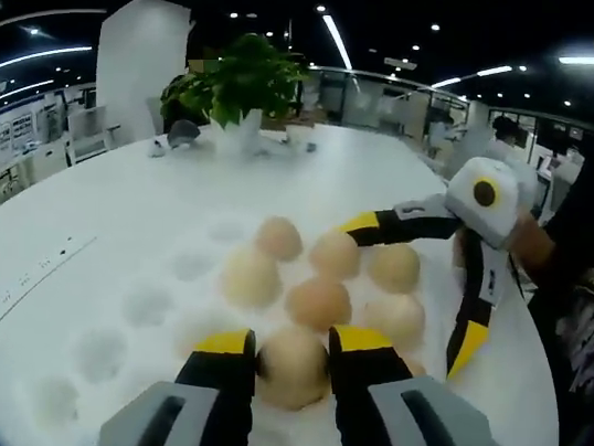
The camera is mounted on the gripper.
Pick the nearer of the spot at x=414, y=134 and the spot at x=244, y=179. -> The spot at x=244, y=179.
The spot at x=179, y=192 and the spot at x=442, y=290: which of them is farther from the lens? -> The spot at x=179, y=192.
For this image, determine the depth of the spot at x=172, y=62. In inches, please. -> 93.1 inches.
